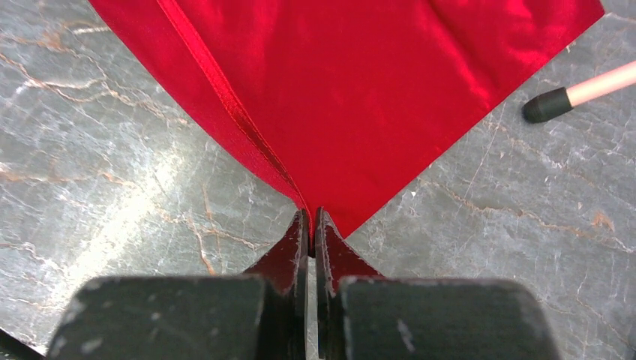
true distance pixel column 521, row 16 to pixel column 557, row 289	20.1 centimeters
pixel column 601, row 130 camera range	25.2 centimeters
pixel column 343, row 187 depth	20.8 centimeters
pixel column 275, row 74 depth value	20.6 centimeters
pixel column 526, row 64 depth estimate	24.5 centimeters
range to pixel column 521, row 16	24.1 centimeters
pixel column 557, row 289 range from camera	22.7 centimeters
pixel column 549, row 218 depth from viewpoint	23.3 centimeters
